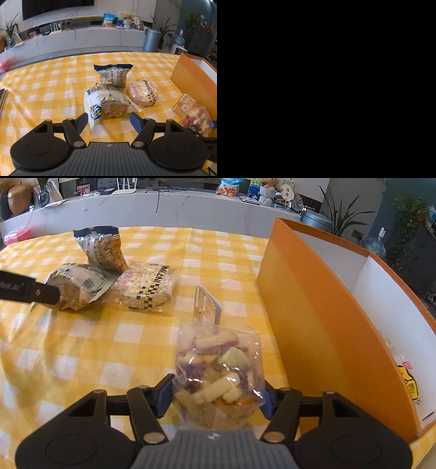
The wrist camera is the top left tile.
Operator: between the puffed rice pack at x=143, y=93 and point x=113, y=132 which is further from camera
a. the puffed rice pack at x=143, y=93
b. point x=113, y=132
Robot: a
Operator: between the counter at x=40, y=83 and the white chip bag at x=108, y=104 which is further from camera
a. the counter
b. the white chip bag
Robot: a
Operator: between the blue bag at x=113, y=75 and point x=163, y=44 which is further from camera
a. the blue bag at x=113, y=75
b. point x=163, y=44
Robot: b
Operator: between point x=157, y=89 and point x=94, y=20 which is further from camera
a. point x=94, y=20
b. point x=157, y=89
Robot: a
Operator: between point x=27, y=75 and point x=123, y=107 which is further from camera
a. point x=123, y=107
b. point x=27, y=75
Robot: b
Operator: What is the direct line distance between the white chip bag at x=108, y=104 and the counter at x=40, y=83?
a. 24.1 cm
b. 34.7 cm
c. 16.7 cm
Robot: a
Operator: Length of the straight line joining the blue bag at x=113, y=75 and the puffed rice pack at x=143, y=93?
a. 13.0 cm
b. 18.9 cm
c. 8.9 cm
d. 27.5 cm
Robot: c
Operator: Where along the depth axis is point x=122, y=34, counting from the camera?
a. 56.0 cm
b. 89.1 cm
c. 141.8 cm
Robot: c
